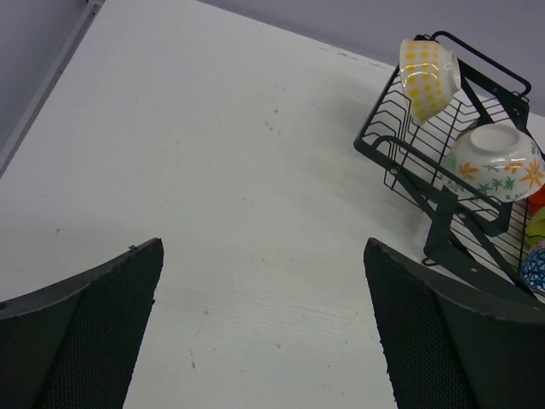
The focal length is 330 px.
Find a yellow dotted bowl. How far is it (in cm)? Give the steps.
Location: (428, 67)
Endpoints: (424, 41), (437, 113)
Size in pixels = sqrt((437 - 424)**2 + (113 - 41)**2) = 73 px
Physical size ~ 9.8 cm
Depth = focal length * physical size / size in pixels = 330 * 9.8 / 73 = 44.3 cm
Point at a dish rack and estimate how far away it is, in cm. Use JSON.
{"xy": [475, 234], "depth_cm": 40.0}
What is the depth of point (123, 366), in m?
0.103
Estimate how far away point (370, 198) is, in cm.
51.6
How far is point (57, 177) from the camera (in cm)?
39.8
